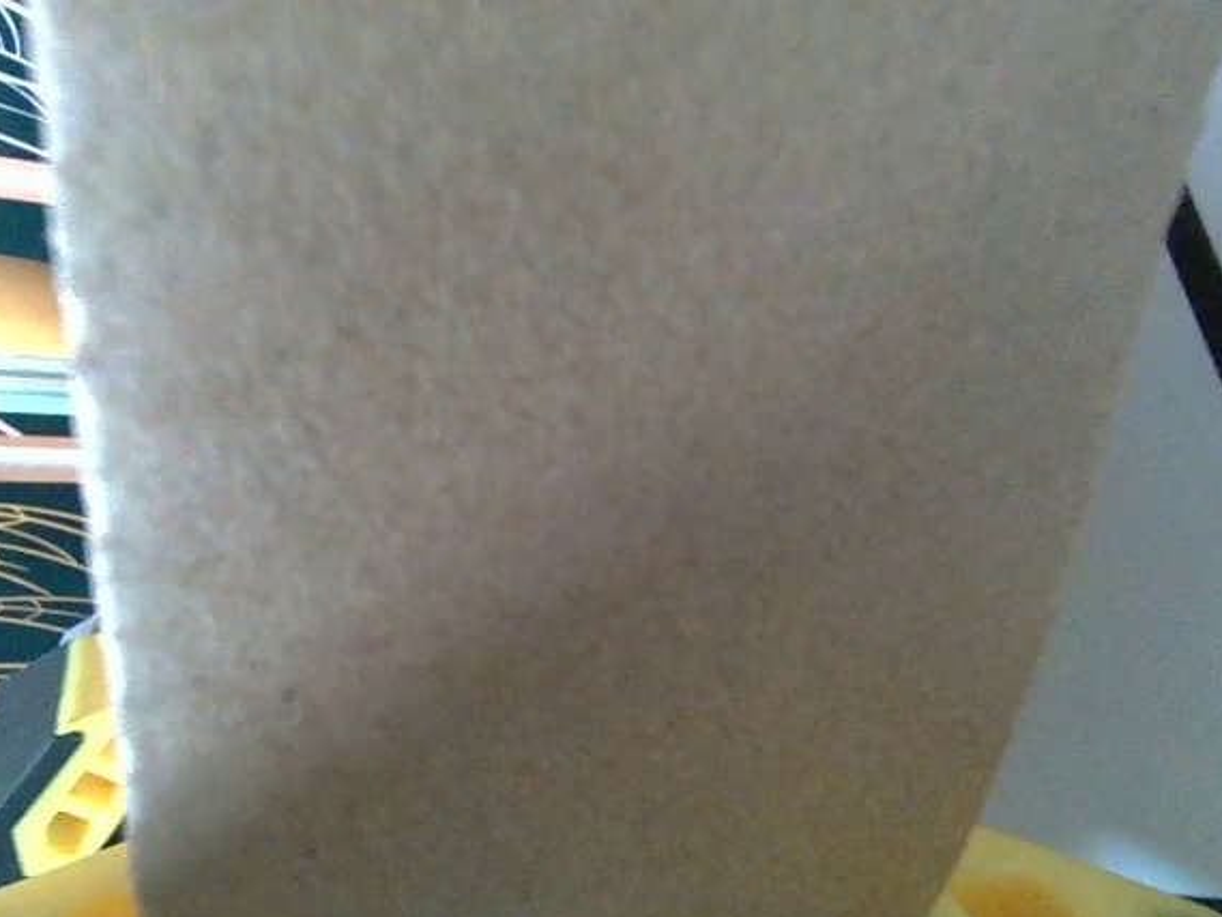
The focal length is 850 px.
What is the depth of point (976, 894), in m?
0.07
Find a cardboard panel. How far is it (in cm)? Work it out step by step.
Position in the image: (604, 540)
Opposite edges: (95, 515), (1077, 515)
Span in the image = 1077 - 95 = 982 px
True span: about 5.8 cm
Distance from the camera = focal length * true span / span in the image = 850 * 5.8 / 982 = 5.0 cm
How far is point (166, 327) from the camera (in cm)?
4.1
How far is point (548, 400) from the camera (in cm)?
4.5
